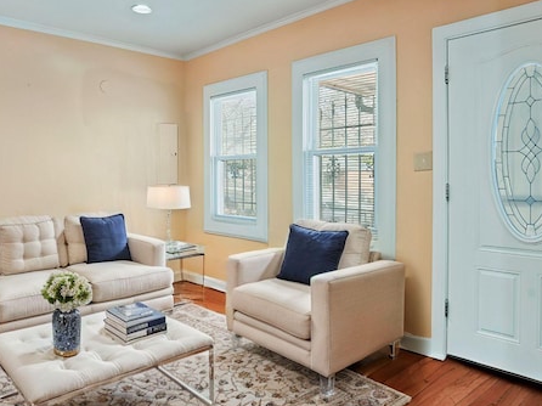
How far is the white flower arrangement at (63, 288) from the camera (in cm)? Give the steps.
Endpoints: (41, 290), (92, 291)
Physical size ≈ 25.2 cm
Apparent size = √((92 - 41)² + (291 - 290)²) = 51 px
Focal length ≈ 440 px
Distance = focal length × physical size / apparent size = 440 × 25.2 / 51 = 217.4 cm
